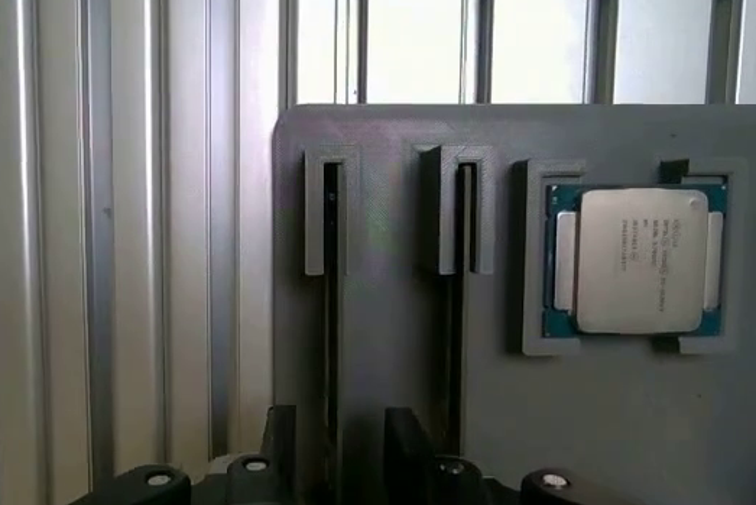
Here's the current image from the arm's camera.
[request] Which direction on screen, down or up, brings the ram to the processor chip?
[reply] up
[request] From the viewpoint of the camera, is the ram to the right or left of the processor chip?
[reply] left
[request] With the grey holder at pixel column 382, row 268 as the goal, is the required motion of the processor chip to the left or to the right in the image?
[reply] left
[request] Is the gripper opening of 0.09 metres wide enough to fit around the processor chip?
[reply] yes
